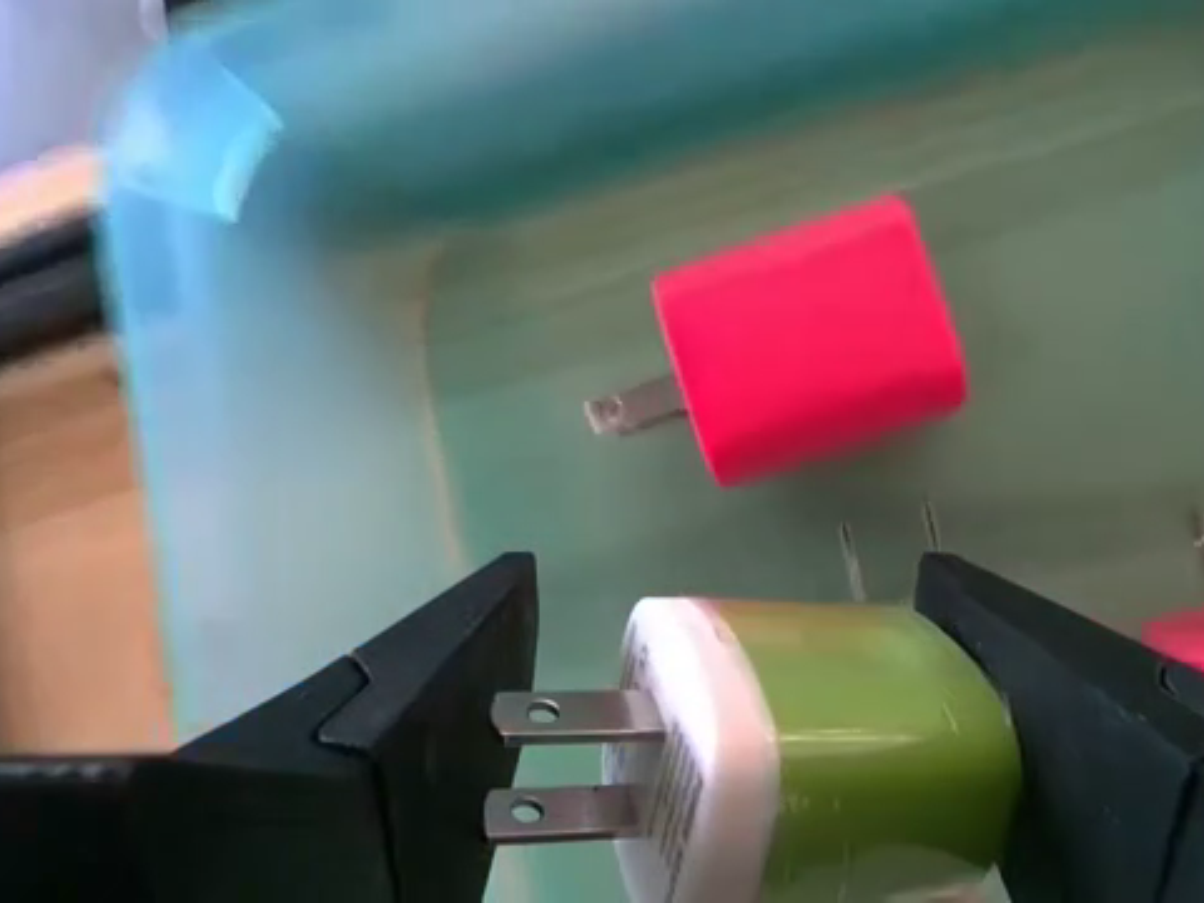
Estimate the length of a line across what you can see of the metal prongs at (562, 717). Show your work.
Actual size ≈ 1.7 cm
Edge pixels: (492, 720), (658, 715)
Size in pixels = √((658 − 492)² + (720 − 715)²) = 166 px
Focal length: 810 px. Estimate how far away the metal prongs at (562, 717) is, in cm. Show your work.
Depth = focal length × actual size / size in pixels = 810 × 1.7 / 166 = 8.3 cm
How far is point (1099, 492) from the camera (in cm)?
14.1
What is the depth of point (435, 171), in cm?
15.1
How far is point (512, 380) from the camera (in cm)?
16.7
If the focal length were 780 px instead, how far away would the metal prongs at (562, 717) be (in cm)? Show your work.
Depth = focal length × actual size / size in pixels = 780 × 1.7 / 166 = 8.0 cm
